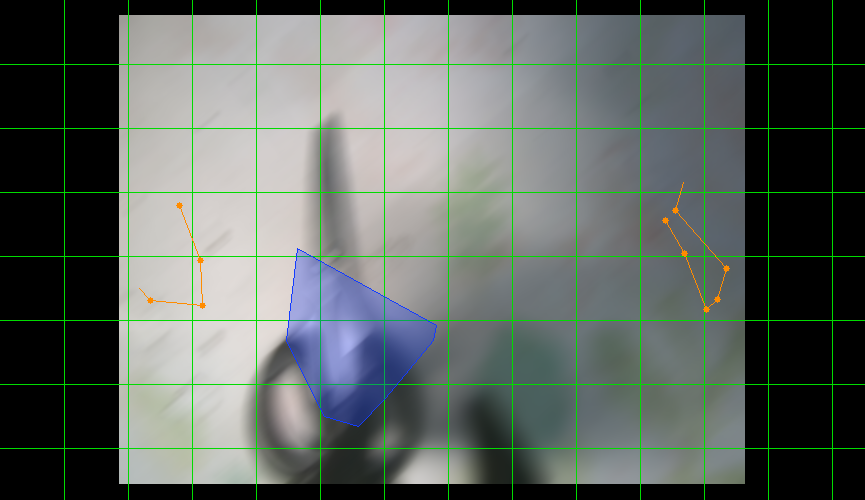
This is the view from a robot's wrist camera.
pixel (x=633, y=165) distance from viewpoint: 9 centimetres
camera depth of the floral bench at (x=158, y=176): 9 centimetres
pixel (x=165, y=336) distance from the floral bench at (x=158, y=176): 6 centimetres
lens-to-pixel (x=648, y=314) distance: 9 centimetres
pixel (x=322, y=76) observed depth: 8 centimetres
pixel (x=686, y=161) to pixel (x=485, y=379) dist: 9 centimetres
